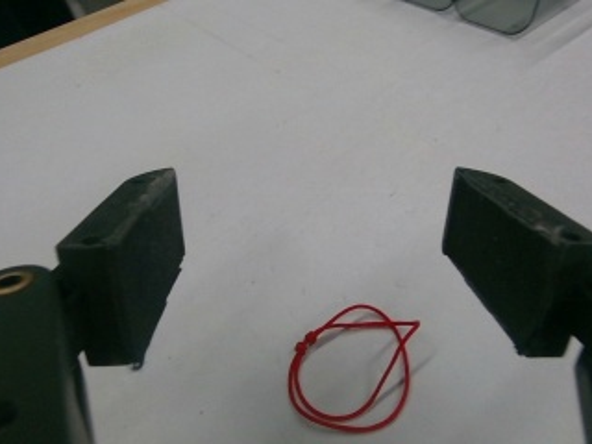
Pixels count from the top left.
In this image, the depth of pixel (413,206) is roughly 19.0 centimeters.
From the lens, pixel (343,269) is about 17.3 centimeters away.
Comparing how far pixel (579,152) and pixel (359,419) are from the camera, the nearer is pixel (359,419).
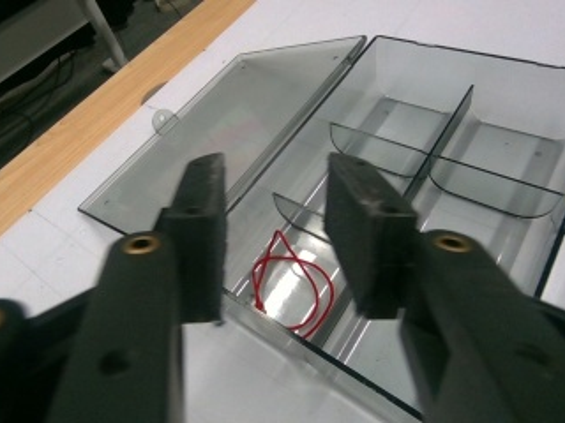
In this image, the depth of pixel (292,69) is roughly 30.7 centimeters.
From the lens, pixel (191,152) is about 27.2 centimeters away.
Comparing how far pixel (345,173) and pixel (92,164) are from the camera, the nearer is pixel (345,173).
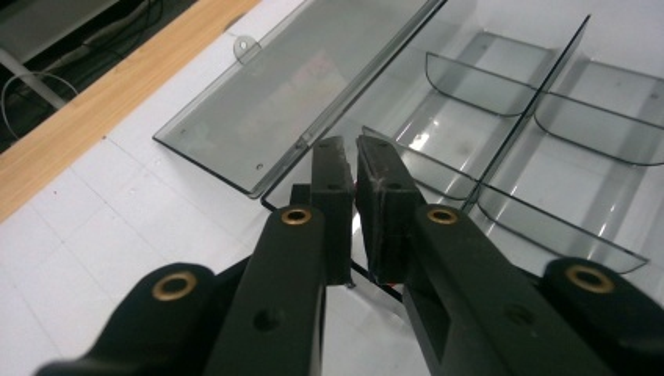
In this image, the depth of pixel (512,39) is roughly 20.8 centimeters.
From the lens, pixel (360,65) is about 22.3 centimeters away.
Comparing how far pixel (220,112) and pixel (105,231) are from the camera, the nearer is pixel (105,231).
